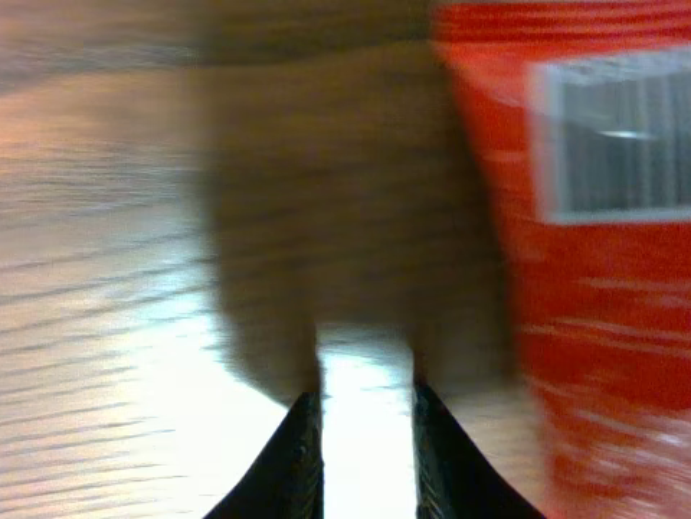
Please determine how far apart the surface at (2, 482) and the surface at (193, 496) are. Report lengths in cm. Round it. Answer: 4 centimeters
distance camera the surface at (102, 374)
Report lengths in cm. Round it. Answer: 9 centimeters
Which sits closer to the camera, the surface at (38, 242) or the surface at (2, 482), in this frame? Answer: the surface at (38, 242)
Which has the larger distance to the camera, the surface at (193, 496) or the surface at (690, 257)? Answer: the surface at (193, 496)
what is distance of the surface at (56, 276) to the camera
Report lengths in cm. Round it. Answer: 9 centimeters
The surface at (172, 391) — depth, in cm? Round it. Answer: 10 centimeters
